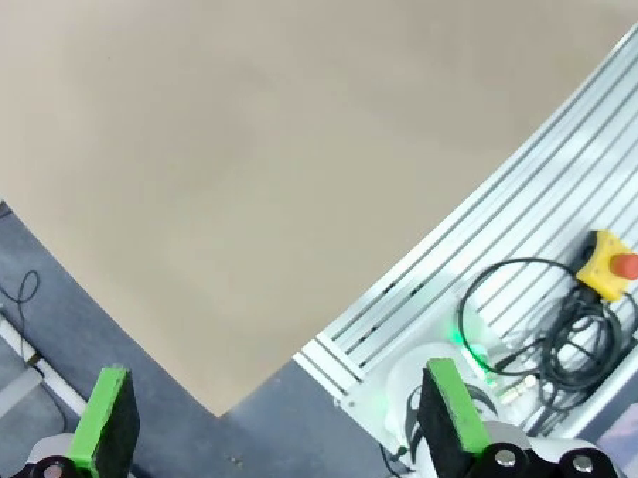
[request] please estimate depth for pixel 357,65
[reply] 0.53 meters.
[request] Determine whether pixel 23,458 or pixel 631,122 is closer to the camera.
[reply] Pixel 631,122.
[request] Compute the depth of pixel 13,366 in camera coordinates.
[reply] 1.56 meters.
[request] How far is pixel 149,234 from pixel 13,366?
[reply] 1.41 meters.
[request] Find out if pixel 430,139 is farther than 1 meter from the camera
[reply] No.
[request] How much distance separates the camera from pixel 149,234?
[reply] 0.57 meters.
